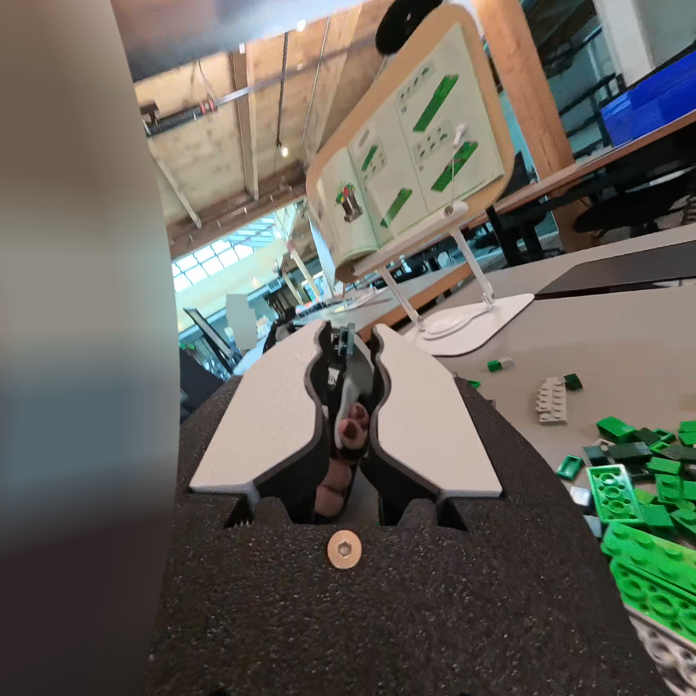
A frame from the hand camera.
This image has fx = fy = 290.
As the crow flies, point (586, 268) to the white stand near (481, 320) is 0.16 m.
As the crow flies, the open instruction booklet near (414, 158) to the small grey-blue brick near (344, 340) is 0.36 m.
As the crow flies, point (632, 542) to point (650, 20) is 4.18 m.
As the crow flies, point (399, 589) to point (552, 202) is 2.09 m.
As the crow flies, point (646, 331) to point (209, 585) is 0.33 m.
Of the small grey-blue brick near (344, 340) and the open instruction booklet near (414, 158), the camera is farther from the open instruction booklet.
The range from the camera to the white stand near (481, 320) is 0.44 m.
